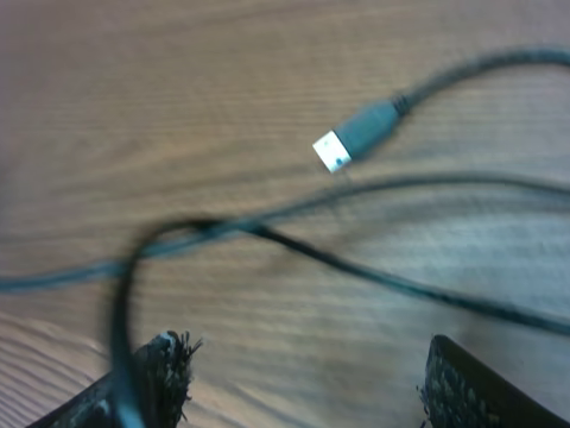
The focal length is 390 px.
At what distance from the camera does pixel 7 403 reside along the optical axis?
0.769 feet

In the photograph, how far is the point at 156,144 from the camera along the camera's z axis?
0.243 meters

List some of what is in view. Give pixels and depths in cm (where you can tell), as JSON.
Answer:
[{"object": "crossed cables", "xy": [434, 180]}, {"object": "silvery plug", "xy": [349, 136], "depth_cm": 18.6}]

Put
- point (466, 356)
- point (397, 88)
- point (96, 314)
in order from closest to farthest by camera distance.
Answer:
1. point (466, 356)
2. point (397, 88)
3. point (96, 314)

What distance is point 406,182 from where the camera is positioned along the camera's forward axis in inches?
6.62

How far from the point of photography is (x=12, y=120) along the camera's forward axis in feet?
1.053

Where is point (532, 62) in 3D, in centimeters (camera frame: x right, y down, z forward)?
(10.8, -6.6, 15.9)

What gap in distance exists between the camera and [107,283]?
22.8 cm

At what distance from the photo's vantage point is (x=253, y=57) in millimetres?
229

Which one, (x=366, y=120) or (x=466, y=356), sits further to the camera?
(x=366, y=120)

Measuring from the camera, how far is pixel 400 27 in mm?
192

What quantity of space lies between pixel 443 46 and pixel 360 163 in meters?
0.069

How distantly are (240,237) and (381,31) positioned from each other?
0.129m

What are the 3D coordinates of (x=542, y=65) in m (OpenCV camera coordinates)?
(0.111, -0.064, 0.157)

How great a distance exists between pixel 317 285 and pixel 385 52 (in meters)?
0.121

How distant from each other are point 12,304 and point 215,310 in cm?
15.5

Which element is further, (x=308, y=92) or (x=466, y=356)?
(x=308, y=92)

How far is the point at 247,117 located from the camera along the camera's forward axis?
0.714 feet
